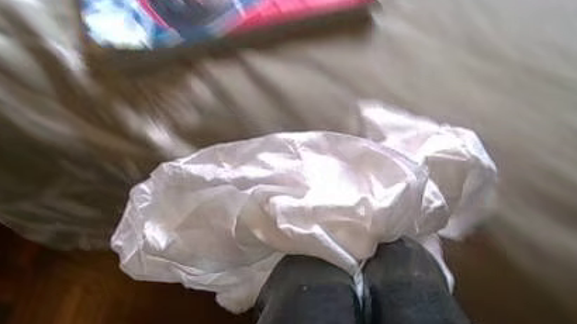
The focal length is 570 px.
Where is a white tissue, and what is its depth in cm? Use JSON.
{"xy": [216, 217], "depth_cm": 10.2}
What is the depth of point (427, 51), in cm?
31.7
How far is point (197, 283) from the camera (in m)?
0.112
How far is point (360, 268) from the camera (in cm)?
8.3
